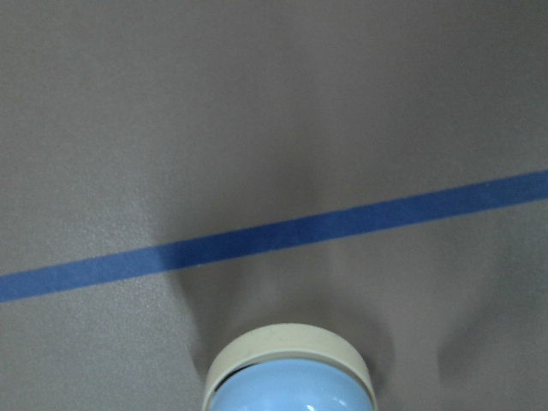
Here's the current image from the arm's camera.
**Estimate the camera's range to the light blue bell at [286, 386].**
Around 5.0 in.

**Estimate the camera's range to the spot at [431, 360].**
Around 6.1 in.

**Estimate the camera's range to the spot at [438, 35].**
Around 4.5 in.

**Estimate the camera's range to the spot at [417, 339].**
Around 6.0 in.

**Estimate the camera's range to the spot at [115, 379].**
Around 6.1 in.

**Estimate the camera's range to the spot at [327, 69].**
Around 4.6 in.

